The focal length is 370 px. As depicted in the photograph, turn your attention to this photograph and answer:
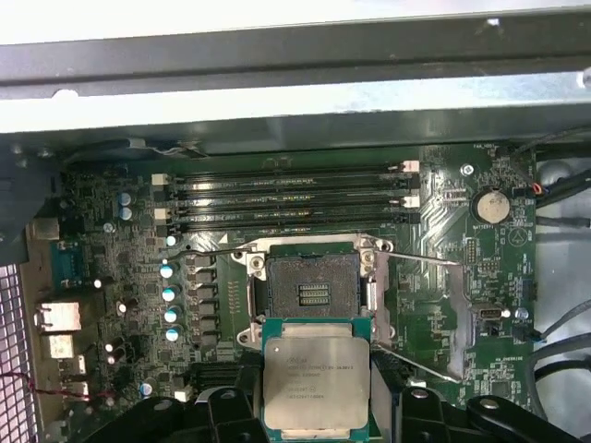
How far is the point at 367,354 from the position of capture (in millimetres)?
148

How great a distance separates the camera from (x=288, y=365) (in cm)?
14.8

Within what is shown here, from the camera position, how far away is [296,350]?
0.485 ft

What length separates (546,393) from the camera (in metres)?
0.253

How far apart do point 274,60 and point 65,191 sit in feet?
0.684

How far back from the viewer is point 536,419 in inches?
3.83

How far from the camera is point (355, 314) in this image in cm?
23.6

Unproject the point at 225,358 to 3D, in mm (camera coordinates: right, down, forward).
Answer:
(-45, 88, 243)

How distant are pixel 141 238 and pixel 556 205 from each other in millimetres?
278

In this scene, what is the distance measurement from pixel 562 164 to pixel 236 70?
0.251 metres

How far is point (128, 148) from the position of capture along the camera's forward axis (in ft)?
0.622

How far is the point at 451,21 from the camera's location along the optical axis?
0.253ft

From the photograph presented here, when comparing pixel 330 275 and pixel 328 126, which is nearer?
pixel 328 126

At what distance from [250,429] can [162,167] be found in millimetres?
181

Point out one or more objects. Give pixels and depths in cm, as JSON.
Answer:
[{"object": "CPU", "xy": [316, 382], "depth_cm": 14.7}, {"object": "socket", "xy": [314, 291], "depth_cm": 23.5}]

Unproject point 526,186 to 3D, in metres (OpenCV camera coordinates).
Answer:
(0.146, -0.025, 0.228)

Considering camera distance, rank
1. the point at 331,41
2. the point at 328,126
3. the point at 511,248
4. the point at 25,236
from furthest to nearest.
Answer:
the point at 511,248 → the point at 25,236 → the point at 328,126 → the point at 331,41
